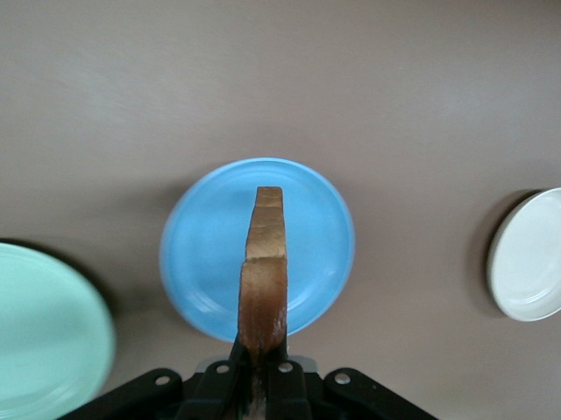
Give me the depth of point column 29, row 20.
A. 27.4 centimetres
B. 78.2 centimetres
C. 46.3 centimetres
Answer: A
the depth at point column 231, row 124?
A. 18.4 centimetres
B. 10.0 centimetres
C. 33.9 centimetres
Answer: C
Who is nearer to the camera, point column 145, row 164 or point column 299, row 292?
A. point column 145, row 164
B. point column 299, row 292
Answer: A
